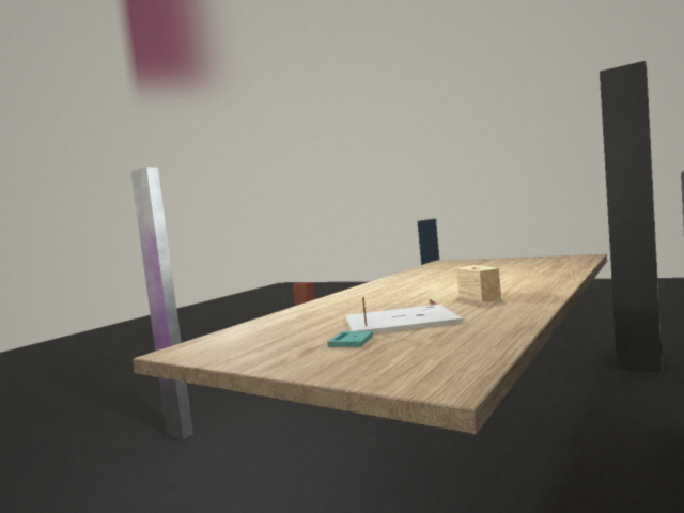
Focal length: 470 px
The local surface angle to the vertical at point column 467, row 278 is 0 degrees.
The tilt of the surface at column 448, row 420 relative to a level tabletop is 90 degrees.
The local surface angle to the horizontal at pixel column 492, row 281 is 90 degrees.
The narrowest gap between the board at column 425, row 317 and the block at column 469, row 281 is 105 millimetres.
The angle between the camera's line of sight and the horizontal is 4 degrees.
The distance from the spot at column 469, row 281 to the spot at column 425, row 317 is 239 millimetres.
